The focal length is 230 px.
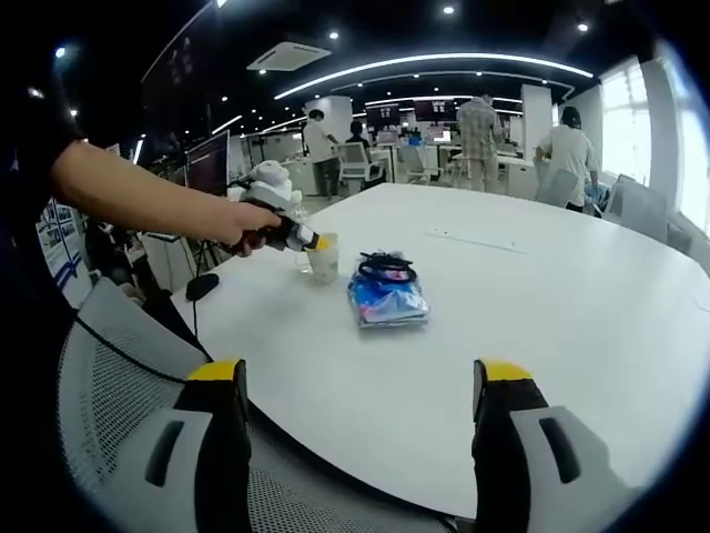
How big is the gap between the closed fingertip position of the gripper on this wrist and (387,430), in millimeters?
151

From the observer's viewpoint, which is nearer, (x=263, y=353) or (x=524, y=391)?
(x=524, y=391)

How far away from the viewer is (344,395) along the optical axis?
9.99 inches

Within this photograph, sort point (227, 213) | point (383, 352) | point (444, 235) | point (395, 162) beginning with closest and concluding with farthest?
point (227, 213)
point (383, 352)
point (444, 235)
point (395, 162)

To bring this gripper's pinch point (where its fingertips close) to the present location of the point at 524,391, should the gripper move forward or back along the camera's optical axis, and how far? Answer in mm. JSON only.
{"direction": "back", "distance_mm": 57}

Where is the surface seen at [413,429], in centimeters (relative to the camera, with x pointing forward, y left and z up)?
(20.4, -5.9, -18.0)

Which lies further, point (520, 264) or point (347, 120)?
point (347, 120)

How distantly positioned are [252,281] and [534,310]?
1.919 ft

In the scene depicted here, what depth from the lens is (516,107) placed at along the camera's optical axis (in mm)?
3633

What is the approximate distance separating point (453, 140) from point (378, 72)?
9.566 ft

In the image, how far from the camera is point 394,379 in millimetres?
268

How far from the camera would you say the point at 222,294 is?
18.45 inches

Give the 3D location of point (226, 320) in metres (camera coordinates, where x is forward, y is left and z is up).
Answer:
(0.392, 0.254, -0.110)

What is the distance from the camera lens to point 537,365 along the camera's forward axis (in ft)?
0.76

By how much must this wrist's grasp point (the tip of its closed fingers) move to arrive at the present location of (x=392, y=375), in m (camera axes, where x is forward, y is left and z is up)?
(0.145, -0.031, -0.087)

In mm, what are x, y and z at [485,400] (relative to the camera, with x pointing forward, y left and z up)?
(75, -53, -57)

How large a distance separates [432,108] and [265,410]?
11.757ft

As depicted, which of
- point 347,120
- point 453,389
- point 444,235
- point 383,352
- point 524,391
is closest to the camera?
point 524,391

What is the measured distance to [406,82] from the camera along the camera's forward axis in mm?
4451

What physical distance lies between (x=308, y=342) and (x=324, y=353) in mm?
35

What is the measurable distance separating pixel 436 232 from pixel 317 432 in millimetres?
573

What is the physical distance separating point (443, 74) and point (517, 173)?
358.9cm

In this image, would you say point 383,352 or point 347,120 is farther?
point 347,120

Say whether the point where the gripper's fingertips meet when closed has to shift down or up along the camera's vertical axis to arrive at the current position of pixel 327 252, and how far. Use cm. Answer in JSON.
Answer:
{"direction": "up", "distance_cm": 7.6}

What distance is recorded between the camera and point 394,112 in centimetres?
308.3

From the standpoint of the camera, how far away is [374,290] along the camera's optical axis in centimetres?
39.7

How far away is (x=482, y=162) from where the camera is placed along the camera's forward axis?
2251mm
